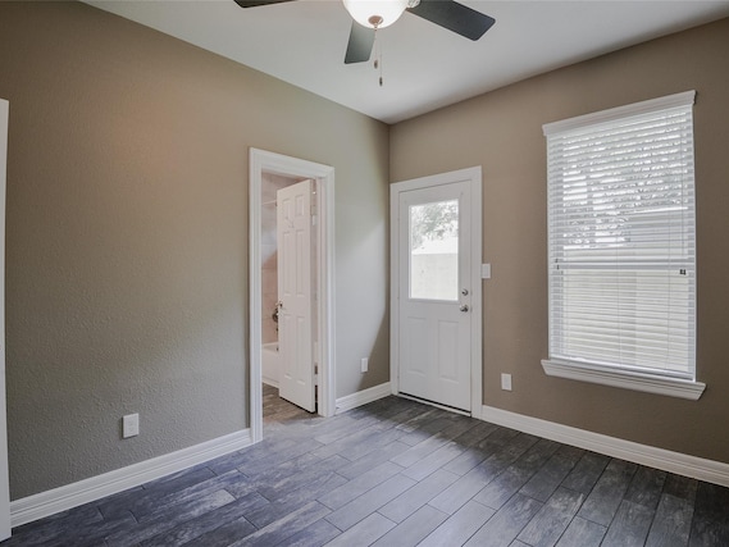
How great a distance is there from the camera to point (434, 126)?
3611mm

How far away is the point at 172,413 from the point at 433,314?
2230 mm

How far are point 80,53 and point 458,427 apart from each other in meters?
3.52

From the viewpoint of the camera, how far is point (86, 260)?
88.1 inches

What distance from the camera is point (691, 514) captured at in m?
1.97

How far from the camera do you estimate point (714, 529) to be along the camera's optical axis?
1.85 metres

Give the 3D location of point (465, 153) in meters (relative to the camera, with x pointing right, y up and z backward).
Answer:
(0.89, 1.05, -3.39)

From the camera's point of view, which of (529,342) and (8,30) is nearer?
(8,30)

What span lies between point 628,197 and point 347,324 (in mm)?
2393

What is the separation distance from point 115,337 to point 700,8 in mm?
3837

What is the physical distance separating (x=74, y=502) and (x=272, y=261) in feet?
10.7

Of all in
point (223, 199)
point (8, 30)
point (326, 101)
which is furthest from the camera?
point (326, 101)

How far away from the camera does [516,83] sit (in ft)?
10.0

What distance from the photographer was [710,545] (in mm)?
1756

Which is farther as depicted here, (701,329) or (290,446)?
(290,446)

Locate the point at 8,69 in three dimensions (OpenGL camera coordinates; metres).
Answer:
(-1.78, 1.02, -2.01)

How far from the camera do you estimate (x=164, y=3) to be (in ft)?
7.20

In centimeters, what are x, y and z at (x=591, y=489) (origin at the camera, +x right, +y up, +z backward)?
(132, -125, -222)

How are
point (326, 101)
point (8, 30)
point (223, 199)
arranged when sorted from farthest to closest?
point (326, 101), point (223, 199), point (8, 30)

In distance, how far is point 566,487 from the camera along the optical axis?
2248 millimetres

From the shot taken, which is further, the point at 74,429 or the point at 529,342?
the point at 529,342

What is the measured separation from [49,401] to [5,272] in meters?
0.70

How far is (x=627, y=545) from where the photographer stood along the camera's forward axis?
1776 mm
